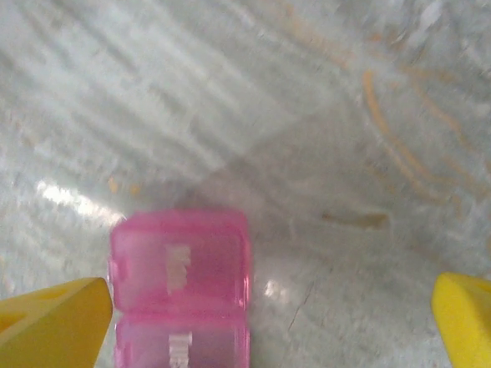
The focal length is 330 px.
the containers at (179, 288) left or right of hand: left
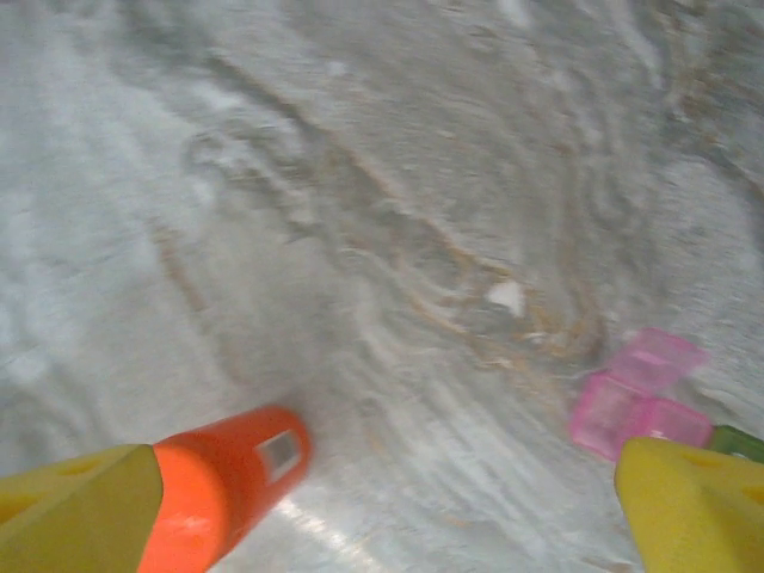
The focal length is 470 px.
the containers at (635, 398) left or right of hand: right
